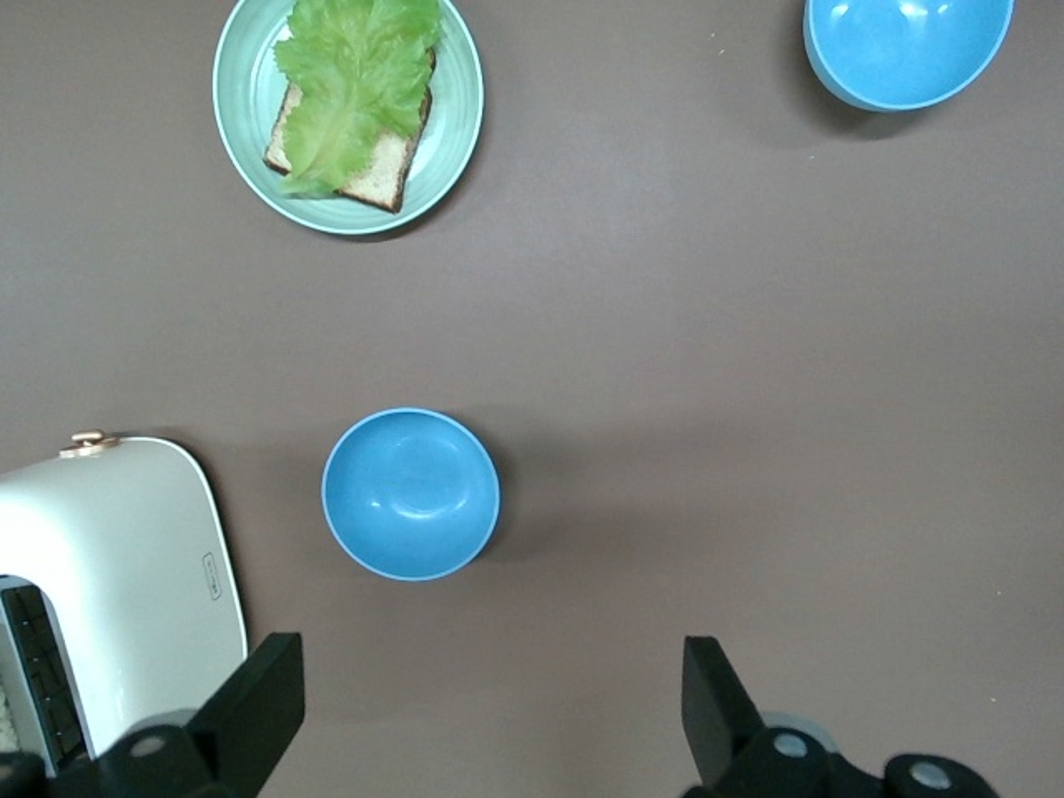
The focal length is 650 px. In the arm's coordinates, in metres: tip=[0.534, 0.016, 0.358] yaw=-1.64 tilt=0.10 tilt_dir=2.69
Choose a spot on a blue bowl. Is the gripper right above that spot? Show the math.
Blue bowl: at (411, 494)
Going straight down, the gripper lands at: (540, 402)
Error right in the image ≈ -0.106 m
Error up in the image ≈ -0.072 m
Image right, in the arm's axes = (cos(yaw), sin(yaw)) = (cos(-1.64), sin(-1.64)) = (-0.069, -0.998)
Image up, in the arm's axes = (-sin(yaw), cos(yaw)) = (0.998, -0.069)
Move = error right · image right + error up · image up = -0.106 · (-0.069, -0.998) + (-0.072) · (0.998, -0.069) = (-0.065, 0.111) m
New position = tip + move = (0.534, 0.016) + (-0.065, 0.111) = (0.469, 0.127) m
Length of the move = √((-0.065)² + 0.111²) = 0.129 m
Lined up (within 0.02 m)? 0.129 ≥ 0.02, so no
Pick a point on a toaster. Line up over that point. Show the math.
Toaster: at (117, 582)
Going straight down, the gripper lands at: (540, 402)
Error right in the image ≈ -0.267 m
Error up in the image ≈ -0.086 m
Image right, in the arm's axes = (cos(yaw), sin(yaw)) = (cos(-1.64), sin(-1.64)) = (-0.069, -0.998)
Image up, in the arm's axes = (-sin(yaw), cos(yaw)) = (0.998, -0.069)
Move = error right · image right + error up · image up = -0.267 · (-0.069, -0.998) + (-0.086) · (0.998, -0.069) = (-0.067, 0.272) m
New position = tip + move = (0.534, 0.016) + (-0.067, 0.272) = (0.467, 0.288) m
Length of the move = √((-0.067)² + 0.272²) = 0.280 m
Already lined up (within 0.02 m)? 0.280 ≥ 0.02, so no
